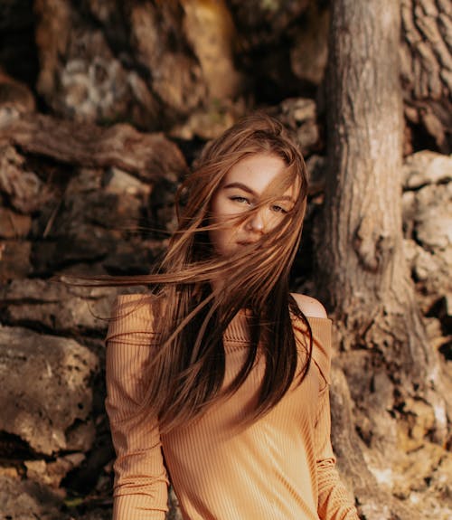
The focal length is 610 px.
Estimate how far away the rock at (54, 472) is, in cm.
342.4
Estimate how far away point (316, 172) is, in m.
4.66
